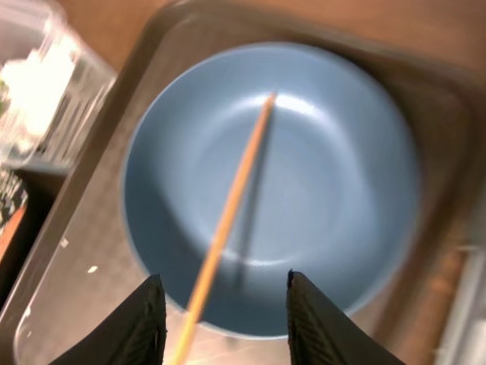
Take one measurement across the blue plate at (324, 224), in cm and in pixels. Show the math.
True size ≈ 20.2 cm
Edges: (130, 237), (411, 139)
Size in pixels = √((411 − 130)² + (237 − 139)²) = 298 px
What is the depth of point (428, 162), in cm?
24.0
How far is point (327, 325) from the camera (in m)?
0.065
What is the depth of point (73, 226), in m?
0.316
